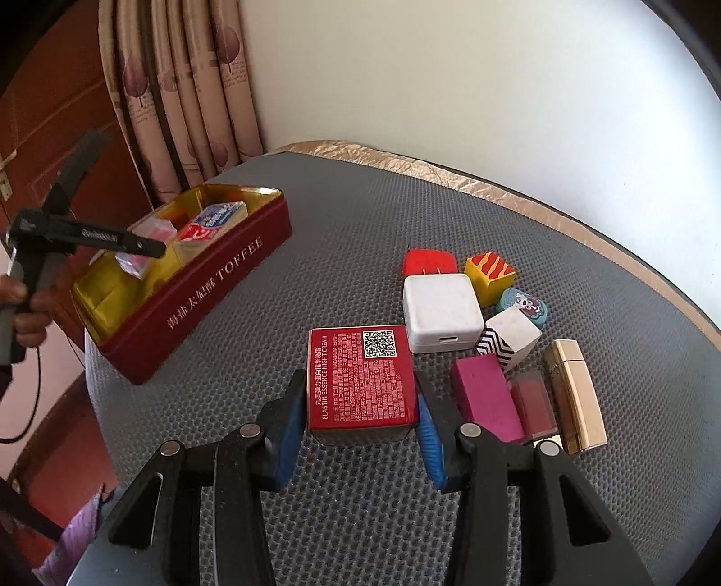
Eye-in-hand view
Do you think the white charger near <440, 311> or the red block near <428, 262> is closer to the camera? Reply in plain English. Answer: Comparing the white charger near <440, 311> and the red block near <428, 262>, the smaller distance from the camera belongs to the white charger.
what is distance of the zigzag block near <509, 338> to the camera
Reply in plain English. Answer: From where the picture was taken, the zigzag block near <509, 338> is about 6.5 inches away.
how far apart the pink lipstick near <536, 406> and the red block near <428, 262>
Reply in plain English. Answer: Going straight from the pink lipstick near <536, 406> to the red block near <428, 262> covers 5.9 inches.
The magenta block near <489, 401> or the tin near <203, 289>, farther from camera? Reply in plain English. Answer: Between the magenta block near <489, 401> and the tin near <203, 289>, the one lying at greater depth is the tin.
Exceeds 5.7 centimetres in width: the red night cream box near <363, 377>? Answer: no
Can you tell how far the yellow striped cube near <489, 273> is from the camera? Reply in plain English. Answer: Along the camera's viewing axis, the yellow striped cube near <489, 273> is 8.0 inches out.
